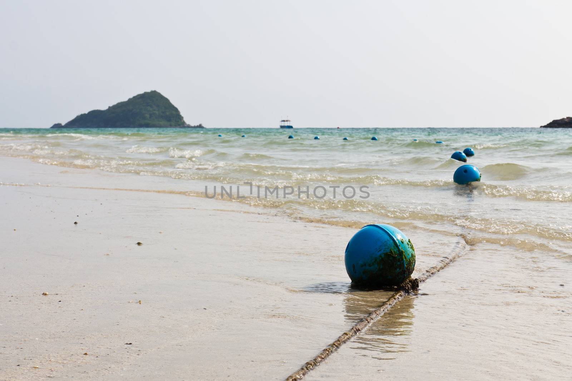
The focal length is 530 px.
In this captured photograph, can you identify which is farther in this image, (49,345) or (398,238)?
(398,238)

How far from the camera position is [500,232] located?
6.74m

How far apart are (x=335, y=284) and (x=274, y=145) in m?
23.9

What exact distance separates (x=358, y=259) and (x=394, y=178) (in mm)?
8429

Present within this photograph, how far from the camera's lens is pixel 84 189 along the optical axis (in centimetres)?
1091

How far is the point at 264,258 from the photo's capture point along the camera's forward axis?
539 centimetres

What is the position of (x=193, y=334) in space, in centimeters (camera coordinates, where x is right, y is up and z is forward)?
(-55, -87, 321)

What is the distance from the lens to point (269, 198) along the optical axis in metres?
10.0

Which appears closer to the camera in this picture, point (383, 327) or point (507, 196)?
point (383, 327)

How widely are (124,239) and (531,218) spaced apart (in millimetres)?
5432

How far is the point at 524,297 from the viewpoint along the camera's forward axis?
4.16 metres

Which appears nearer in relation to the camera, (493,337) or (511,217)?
(493,337)

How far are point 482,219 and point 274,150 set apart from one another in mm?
17110

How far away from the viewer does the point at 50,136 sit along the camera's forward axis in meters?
42.9

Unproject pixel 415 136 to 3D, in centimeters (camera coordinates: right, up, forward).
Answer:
(1155, 483, 4741)

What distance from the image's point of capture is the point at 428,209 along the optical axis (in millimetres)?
8414

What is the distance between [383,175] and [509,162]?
4.12 meters

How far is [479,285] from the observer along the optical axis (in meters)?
4.51

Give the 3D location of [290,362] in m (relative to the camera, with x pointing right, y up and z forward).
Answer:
(0.02, -0.91, 2.81)

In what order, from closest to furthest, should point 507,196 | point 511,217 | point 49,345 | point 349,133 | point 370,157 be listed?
point 49,345
point 511,217
point 507,196
point 370,157
point 349,133

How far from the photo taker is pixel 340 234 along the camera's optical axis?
22.4 feet

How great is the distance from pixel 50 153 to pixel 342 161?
12.9 meters

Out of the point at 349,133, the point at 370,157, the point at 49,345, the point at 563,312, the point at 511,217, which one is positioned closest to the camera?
the point at 49,345
